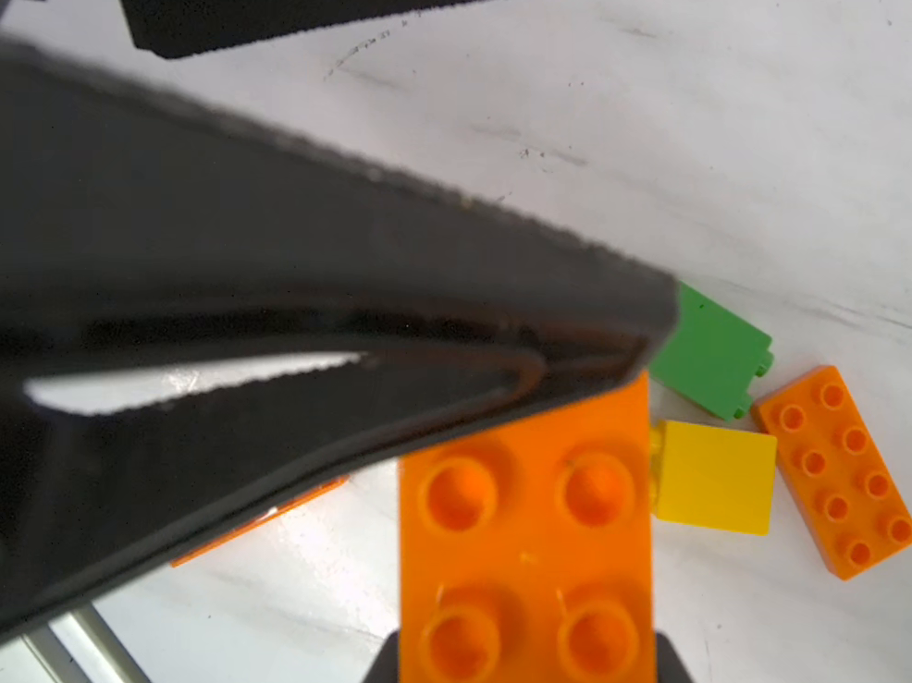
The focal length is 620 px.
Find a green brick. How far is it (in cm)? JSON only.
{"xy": [711, 360], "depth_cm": 21.3}
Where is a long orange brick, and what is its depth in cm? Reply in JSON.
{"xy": [837, 471], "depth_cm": 21.6}
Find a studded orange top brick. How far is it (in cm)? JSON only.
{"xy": [527, 563], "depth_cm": 7.7}
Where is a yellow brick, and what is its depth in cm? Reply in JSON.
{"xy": [714, 476], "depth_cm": 21.1}
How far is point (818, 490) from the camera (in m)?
0.216
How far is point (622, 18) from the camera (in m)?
0.237
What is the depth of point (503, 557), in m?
0.077
